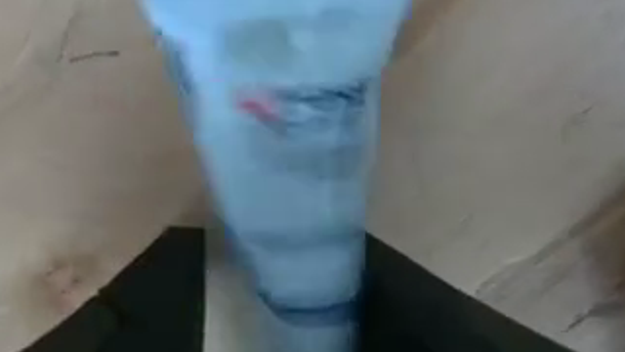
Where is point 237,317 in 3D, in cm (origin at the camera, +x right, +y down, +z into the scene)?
(-1.2, 2.1, 9.7)

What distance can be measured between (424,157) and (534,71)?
0.066ft

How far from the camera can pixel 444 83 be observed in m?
0.099

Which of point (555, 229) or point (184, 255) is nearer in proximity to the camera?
point (184, 255)

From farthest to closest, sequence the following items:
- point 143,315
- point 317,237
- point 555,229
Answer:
point 555,229 > point 317,237 > point 143,315

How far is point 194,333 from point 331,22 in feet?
0.145

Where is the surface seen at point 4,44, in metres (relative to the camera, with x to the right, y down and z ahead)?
(-0.048, -0.020, 0.091)

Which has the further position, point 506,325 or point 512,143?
point 512,143

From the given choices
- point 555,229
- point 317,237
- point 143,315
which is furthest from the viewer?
point 555,229

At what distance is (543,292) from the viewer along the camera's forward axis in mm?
114

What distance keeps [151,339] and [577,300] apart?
0.077 metres

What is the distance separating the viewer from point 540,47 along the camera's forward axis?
0.098 m

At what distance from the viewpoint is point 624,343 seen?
0.385 feet

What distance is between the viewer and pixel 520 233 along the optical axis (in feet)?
0.358

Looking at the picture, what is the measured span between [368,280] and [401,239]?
0.077 feet

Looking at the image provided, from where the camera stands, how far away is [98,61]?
0.093 m

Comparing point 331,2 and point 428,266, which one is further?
point 428,266

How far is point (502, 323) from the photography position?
2.89 inches

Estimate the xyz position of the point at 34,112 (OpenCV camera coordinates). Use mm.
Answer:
(-44, -10, 95)

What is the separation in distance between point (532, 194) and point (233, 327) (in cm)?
5.1

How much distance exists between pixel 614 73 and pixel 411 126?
3.0 cm

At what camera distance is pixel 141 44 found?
92 millimetres

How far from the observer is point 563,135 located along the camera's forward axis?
4.07 inches
